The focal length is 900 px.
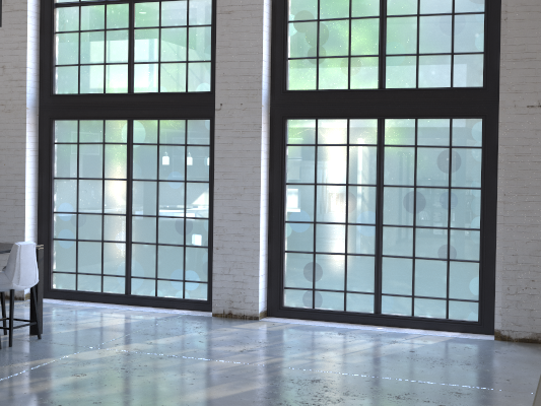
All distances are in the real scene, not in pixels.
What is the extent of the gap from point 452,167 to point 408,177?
1.51 ft

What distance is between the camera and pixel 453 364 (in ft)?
25.6

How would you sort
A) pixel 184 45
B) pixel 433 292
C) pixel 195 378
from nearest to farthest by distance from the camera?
pixel 195 378
pixel 433 292
pixel 184 45

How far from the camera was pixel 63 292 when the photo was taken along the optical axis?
10.9 m

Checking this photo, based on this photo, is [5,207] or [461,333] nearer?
[461,333]

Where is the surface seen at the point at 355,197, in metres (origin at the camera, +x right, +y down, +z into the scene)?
(0.92, -0.06, 9.73)

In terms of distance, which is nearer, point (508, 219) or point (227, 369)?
point (227, 369)

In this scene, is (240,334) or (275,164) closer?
(240,334)

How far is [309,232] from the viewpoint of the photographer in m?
9.92

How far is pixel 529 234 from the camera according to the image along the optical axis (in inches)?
348

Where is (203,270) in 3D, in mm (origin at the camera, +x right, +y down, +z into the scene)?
(-773, 776, 10364)

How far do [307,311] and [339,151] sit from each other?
1776 millimetres

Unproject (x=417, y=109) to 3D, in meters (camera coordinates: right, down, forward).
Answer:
(1.53, -0.98, 9.41)

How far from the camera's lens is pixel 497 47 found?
9119 mm

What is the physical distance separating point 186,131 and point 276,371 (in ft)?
12.6

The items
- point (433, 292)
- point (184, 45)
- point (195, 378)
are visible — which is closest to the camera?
point (195, 378)

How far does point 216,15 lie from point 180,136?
148 cm

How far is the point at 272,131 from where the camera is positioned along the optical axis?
32.7 feet

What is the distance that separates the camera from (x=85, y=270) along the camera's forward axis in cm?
1089

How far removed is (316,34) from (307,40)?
0.39 ft

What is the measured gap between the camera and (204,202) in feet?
33.9

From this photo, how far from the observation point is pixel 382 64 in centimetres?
955

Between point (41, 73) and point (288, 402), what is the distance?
242 inches
